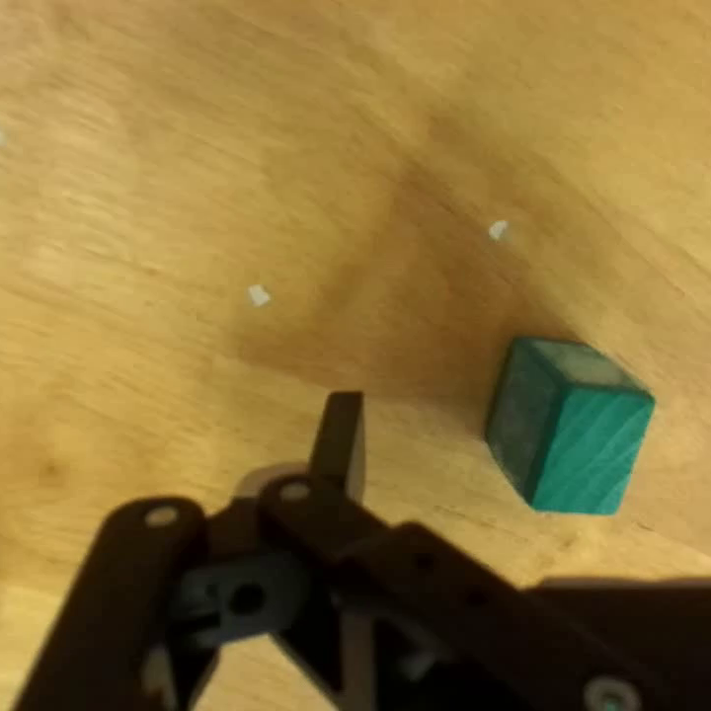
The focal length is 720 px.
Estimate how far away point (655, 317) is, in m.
0.200
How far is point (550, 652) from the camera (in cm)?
7.3
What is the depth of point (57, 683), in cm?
7.7
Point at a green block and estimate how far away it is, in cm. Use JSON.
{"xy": [572, 408], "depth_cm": 16.2}
